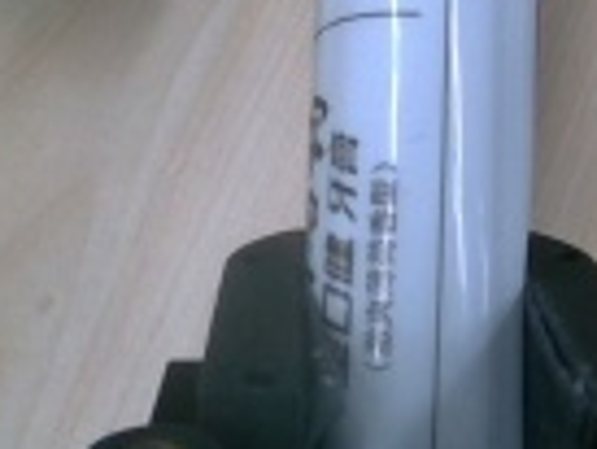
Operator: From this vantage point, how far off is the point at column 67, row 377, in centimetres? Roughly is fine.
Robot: 19 centimetres
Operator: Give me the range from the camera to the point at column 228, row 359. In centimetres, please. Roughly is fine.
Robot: 8 centimetres
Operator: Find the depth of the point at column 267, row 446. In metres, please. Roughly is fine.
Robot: 0.08 metres
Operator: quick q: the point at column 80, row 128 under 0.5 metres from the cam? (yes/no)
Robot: yes
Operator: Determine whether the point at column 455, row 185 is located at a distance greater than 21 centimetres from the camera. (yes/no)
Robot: no
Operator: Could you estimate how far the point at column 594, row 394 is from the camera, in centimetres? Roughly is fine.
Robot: 8 centimetres
